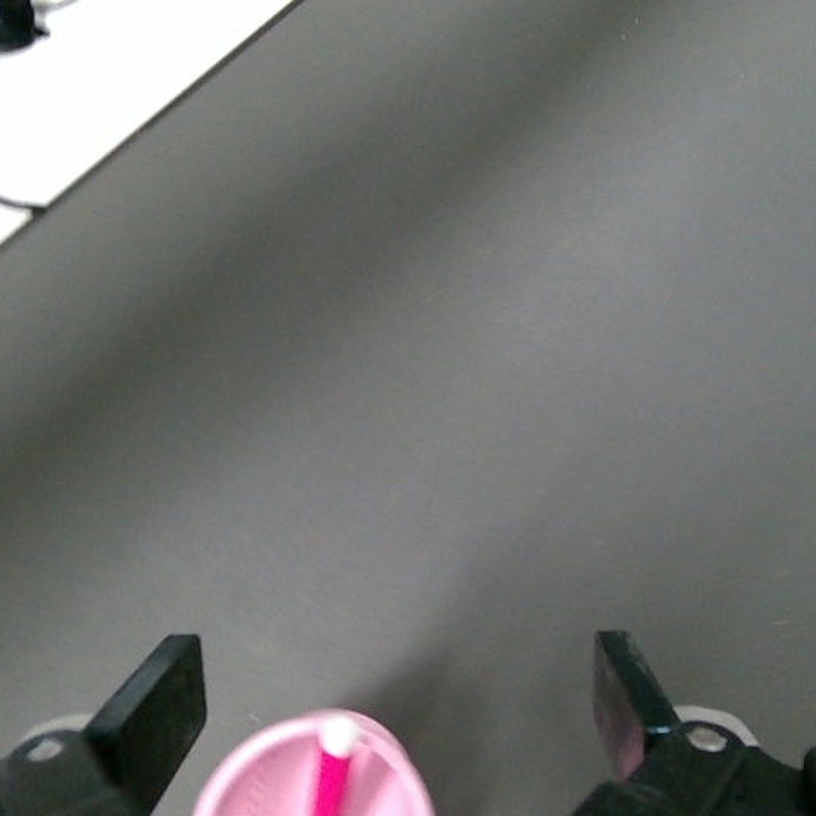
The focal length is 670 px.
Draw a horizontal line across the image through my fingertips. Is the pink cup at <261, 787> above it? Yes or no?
no
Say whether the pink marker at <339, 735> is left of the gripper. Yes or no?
yes
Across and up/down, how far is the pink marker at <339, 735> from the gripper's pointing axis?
2.8 centimeters to the left, then 6.0 centimeters down
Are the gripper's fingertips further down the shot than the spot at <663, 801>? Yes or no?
no
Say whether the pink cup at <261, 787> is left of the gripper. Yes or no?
yes
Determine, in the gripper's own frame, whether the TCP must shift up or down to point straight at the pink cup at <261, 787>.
down
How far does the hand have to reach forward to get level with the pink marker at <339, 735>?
7.7 centimeters
